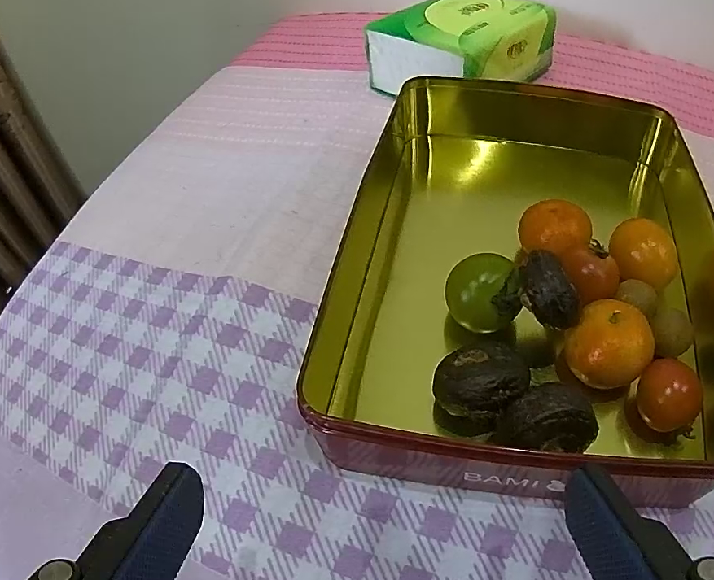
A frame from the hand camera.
- I need to know: is the point at (348, 471) over 4 inches from the camera? Answer yes or no.
- yes
- What is the direct line distance between the point at (397, 327) and the dark wrinkled fruit at pixel (547, 290)? No need to be exact.
- About 3 inches apart.
- Distance of the dark wrinkled fruit at pixel (547, 290) from the lens? No need to be exact.
- That's 8 inches.
- Which one's nearer, the point at (54, 505) or the point at (419, 63)?
- The point at (54, 505) is nearer.
